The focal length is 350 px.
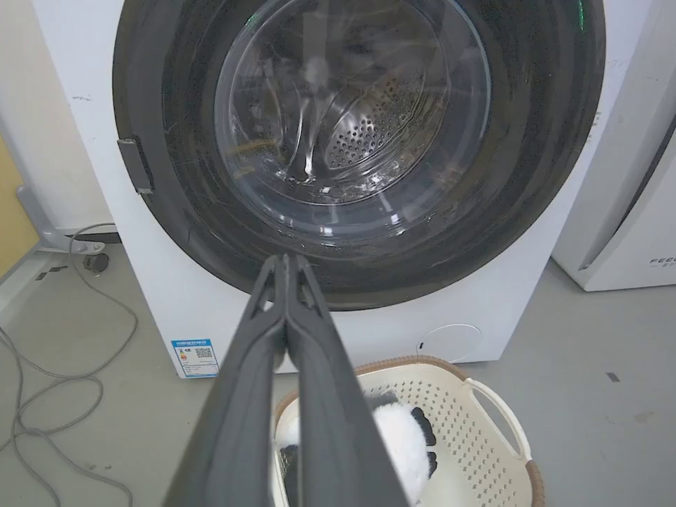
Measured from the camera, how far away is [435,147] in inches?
17.83

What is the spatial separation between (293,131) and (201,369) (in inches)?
18.18

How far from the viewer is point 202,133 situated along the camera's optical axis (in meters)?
0.367

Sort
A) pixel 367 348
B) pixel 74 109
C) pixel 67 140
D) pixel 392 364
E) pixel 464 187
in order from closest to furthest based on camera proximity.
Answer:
1. pixel 74 109
2. pixel 464 187
3. pixel 392 364
4. pixel 367 348
5. pixel 67 140

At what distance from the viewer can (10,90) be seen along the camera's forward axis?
726mm

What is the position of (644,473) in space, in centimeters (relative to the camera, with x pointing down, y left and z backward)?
(33.9, -47.2, -56.1)

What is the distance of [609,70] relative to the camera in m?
0.381

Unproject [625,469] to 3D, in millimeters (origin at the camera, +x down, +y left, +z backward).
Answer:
(335, -445, -567)

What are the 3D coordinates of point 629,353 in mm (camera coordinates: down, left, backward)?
(201, -584, -746)

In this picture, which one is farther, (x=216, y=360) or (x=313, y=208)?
(x=216, y=360)

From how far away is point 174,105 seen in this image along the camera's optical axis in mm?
329

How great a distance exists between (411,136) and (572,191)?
0.221m

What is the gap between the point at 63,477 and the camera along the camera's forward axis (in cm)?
50.9

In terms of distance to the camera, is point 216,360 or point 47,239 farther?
point 47,239

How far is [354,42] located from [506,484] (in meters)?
0.551

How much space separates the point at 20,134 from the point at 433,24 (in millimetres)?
1046

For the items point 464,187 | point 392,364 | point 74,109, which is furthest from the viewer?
point 392,364

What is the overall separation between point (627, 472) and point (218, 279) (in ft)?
2.254

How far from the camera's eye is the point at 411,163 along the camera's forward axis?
1.518ft

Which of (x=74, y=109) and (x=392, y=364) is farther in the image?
(x=392, y=364)

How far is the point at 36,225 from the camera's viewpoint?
87.7 centimetres

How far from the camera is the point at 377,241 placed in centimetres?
47.0

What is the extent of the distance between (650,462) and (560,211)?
44.1cm
